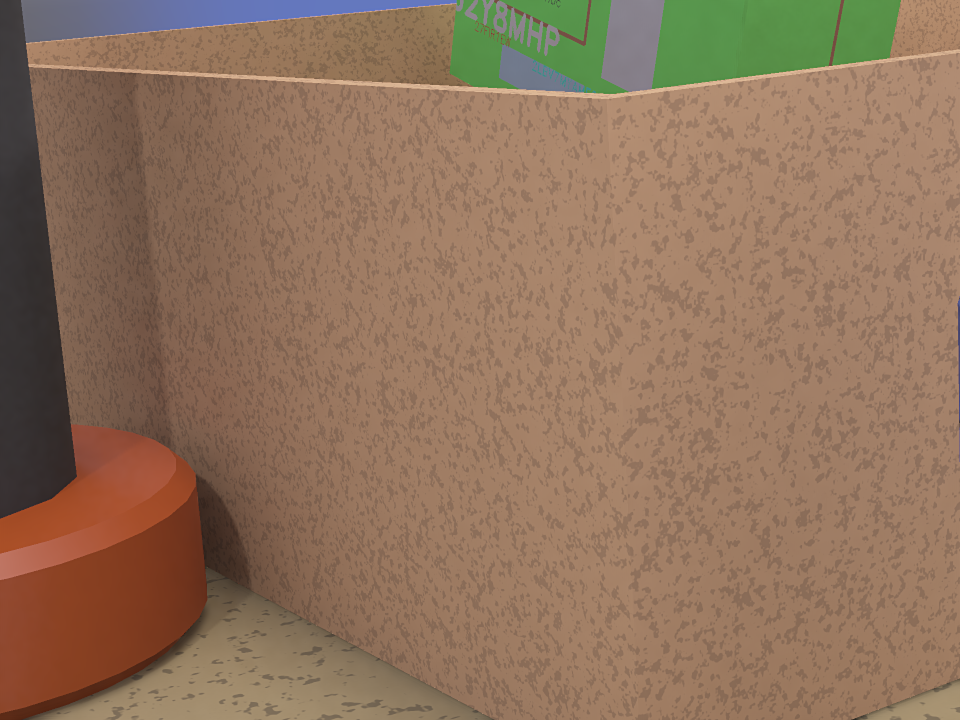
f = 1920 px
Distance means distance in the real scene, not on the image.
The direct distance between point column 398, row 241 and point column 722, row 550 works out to 87 mm.
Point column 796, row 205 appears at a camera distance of 329 mm.
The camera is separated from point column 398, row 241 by 365 mm.
